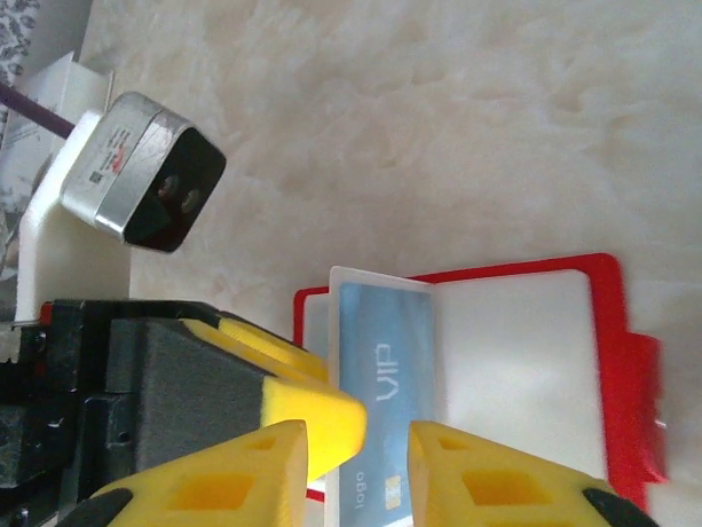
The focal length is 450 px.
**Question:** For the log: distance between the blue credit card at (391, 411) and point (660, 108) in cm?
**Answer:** roughly 14.7 centimeters

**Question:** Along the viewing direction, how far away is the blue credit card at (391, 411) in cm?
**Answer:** roughly 15.6 centimeters

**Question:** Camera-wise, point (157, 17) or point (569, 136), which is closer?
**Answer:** point (569, 136)

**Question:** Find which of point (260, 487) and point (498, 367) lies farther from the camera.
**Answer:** point (498, 367)

